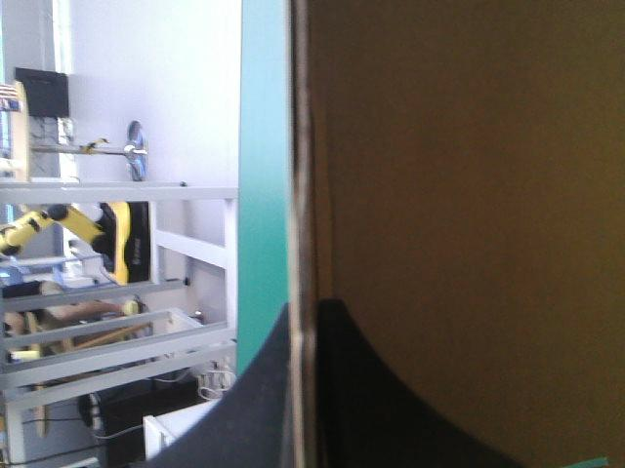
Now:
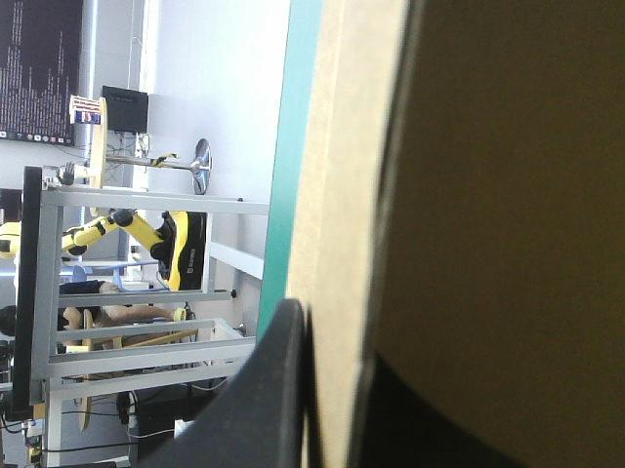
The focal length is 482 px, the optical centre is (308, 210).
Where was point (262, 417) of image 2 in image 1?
on the gripper
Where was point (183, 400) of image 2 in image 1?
[147, 395]
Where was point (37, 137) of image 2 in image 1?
out of view
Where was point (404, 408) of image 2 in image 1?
on the gripper
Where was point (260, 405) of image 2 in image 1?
on the gripper
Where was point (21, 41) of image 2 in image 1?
out of view
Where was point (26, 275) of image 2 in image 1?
out of view
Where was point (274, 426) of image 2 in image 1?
on the gripper
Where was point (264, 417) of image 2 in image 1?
on the gripper
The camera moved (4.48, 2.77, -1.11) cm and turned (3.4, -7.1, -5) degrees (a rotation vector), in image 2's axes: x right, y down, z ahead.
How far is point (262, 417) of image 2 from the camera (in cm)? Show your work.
Same point in image 1: it moves with the camera, so can't triangulate
Depth by eye ≈ 7.0 cm
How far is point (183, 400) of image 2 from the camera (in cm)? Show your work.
Same point in image 1: (147, 395)
Lens distortion: small
Corrected for the turn = (147, 395) rotated by (-3.4, 7.1, 5) degrees = (192, 409)
Shift in x = 192 - 183 = 9 px, too small to triangulate
Depth by eye ≈ 252.0 cm
